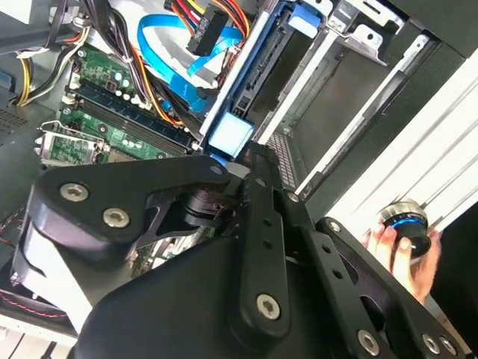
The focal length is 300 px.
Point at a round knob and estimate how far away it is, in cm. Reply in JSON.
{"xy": [403, 221], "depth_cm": 40.6}
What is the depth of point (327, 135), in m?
0.26
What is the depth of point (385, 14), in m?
0.15
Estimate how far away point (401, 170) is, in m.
0.40
